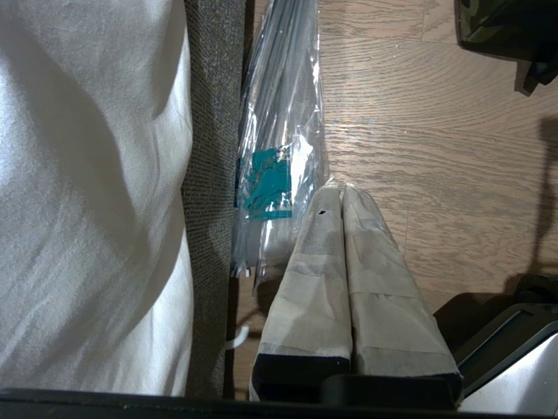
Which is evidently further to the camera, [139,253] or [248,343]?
[248,343]

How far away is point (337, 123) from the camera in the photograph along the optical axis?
60.5 centimetres

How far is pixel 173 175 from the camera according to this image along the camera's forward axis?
24.5 centimetres

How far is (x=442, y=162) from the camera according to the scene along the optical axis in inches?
23.22

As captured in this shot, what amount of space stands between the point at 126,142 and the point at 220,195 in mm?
216

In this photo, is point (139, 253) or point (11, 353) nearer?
point (11, 353)

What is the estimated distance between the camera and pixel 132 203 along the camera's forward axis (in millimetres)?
211

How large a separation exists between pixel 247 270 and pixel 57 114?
44.8 cm

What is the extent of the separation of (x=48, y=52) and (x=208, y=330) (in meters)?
0.325

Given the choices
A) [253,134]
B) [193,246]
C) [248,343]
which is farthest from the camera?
[248,343]

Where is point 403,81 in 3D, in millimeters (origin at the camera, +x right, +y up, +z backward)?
(198, 203, -588)

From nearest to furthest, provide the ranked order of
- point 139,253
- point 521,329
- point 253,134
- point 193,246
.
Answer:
point 139,253 < point 193,246 < point 521,329 < point 253,134

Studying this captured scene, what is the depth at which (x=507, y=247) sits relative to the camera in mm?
588

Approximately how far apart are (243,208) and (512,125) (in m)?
0.442

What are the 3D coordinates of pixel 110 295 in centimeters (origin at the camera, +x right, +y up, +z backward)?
(-8.6, -4.4, -19.7)

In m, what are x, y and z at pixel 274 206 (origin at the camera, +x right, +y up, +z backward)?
(-0.006, 0.004, -0.521)

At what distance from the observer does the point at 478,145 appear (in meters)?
0.581

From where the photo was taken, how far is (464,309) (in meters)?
0.606

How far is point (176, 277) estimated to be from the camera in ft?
0.907

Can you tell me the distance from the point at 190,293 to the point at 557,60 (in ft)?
1.803

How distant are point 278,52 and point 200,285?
0.380m

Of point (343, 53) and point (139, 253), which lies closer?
point (139, 253)

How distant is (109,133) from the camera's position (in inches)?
7.71
